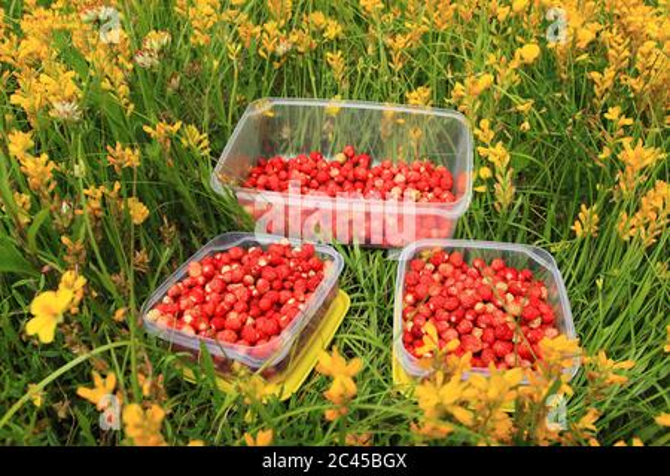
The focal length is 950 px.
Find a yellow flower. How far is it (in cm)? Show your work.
Pixel: (48, 313)
Opposite edges: (30, 335), (63, 289)
Apparent size = sqrt((63 - 30)^2 + (335 - 289)^2) = 57 px
True size ≈ 3.2 cm
Depth = focal length * true size / apparent size = 950 * 3.2 / 57 = 53.3 cm
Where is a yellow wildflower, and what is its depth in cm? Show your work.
Pixel: (636, 161)
Opposite edges: (621, 188), (645, 148)
Apparent size = sqrt((645 - 621)^2 + (188 - 148)^2) = 47 px
True size ≈ 3.3 cm
Depth = focal length * true size / apparent size = 950 * 3.3 / 47 = 66.7 cm
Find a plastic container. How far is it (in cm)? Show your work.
Pixel: (331, 140)
Opposite edges: (218, 164), (471, 173)
Apparent size = sqrt((471 - 218)^2 + (173 - 164)^2) = 253 px
True size ≈ 23.3 cm
Depth = focal length * true size / apparent size = 950 * 23.3 / 253 = 87.5 cm
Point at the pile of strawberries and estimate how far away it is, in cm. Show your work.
Pixel: (355, 177)
Opposite edges: (250, 171), (453, 183)
Apparent size = sqrt((453 - 250)^2 + (183 - 171)^2) = 203 px
True size ≈ 18.5 cm
Depth = focal length * true size / apparent size = 950 * 18.5 / 203 = 86.6 cm
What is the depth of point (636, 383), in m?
0.676
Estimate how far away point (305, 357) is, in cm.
71.6
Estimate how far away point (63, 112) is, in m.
0.690
